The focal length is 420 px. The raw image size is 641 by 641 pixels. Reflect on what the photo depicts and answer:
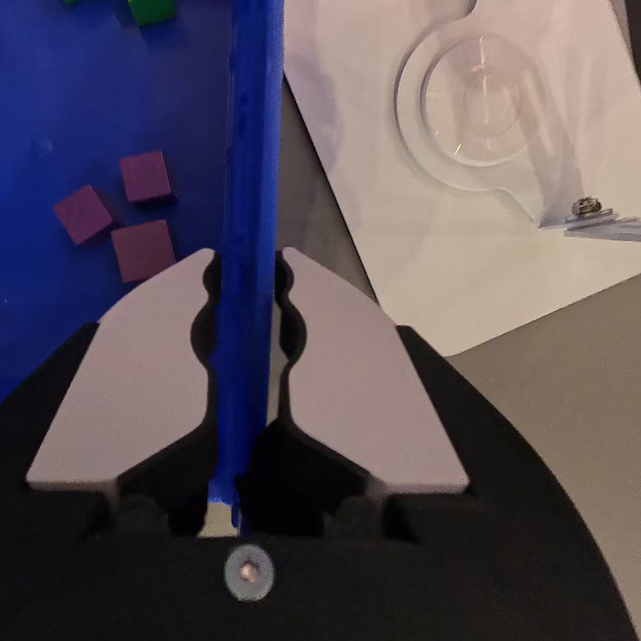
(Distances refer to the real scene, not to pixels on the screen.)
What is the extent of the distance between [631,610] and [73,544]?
32.8 cm

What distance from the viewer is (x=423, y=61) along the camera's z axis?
0.208 meters

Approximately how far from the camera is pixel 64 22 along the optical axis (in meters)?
0.167

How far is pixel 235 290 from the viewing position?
143 mm

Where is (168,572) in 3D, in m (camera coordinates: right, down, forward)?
(-0.019, 0.029, 0.050)

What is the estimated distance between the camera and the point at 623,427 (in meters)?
0.268

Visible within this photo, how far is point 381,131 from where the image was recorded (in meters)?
0.213

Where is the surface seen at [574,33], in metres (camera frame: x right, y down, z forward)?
(0.127, -0.151, 0.228)

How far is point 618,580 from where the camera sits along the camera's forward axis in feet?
0.913

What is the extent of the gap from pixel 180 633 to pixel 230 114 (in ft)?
0.647

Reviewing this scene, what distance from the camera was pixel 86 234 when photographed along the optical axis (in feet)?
0.567

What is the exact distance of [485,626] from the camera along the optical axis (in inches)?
2.08

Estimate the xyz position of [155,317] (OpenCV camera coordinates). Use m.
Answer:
(-0.039, -0.002, 0.092)

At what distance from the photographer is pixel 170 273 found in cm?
10.6
